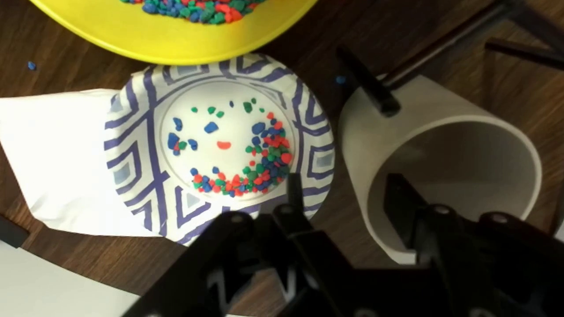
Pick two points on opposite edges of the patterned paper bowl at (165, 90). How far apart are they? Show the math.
True span: about 14.9 cm
Edge pixels: (109, 168), (326, 119)
Apparent span = sqrt((326 - 109)^2 + (168 - 119)^2) = 222 px
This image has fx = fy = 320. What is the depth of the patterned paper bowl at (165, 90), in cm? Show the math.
Distance = focal length * true span / apparent span = 320 * 14.9 / 222 = 21.5 cm
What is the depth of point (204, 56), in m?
0.161
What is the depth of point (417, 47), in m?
0.213
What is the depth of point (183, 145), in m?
0.248
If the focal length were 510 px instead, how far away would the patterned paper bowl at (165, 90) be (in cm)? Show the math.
Distance = focal length * true span / apparent span = 510 * 14.9 / 222 = 34.2 cm
